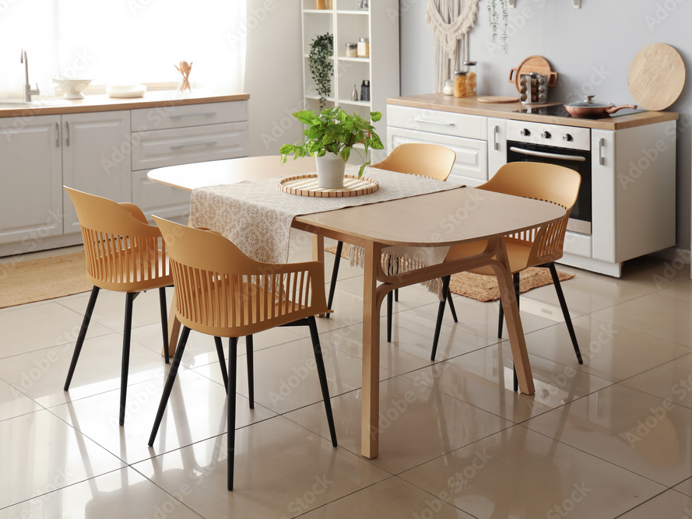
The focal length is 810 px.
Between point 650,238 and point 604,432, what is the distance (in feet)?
6.76

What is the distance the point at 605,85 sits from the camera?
4.81 meters

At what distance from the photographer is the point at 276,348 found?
3.61 m

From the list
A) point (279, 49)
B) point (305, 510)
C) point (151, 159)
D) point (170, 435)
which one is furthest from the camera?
point (279, 49)

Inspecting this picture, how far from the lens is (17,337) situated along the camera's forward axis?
376 centimetres

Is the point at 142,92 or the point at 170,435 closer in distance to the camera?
the point at 170,435

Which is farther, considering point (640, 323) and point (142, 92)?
point (142, 92)

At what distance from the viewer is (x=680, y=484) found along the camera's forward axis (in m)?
2.45

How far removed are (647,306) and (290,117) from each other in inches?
144

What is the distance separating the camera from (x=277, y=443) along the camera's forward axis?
276cm

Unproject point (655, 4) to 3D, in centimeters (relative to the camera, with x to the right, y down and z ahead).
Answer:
(172, -141, 447)

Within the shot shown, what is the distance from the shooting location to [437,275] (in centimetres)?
283

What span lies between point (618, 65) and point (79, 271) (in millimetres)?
3385

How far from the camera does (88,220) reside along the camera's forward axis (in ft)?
9.61

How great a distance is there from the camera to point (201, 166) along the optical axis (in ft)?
12.4

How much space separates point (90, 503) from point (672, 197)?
357cm

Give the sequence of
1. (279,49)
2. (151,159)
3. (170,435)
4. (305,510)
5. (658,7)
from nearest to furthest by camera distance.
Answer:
(305,510), (170,435), (658,7), (151,159), (279,49)

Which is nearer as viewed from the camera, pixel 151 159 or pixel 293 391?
pixel 293 391

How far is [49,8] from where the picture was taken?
217 inches

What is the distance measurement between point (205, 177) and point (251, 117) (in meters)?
3.15

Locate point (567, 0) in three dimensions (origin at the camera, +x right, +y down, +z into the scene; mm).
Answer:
(1342, -1573, 4894)

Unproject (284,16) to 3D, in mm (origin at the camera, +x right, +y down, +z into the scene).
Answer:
(-497, -1964, 6534)

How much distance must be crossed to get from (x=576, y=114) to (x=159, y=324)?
8.11ft
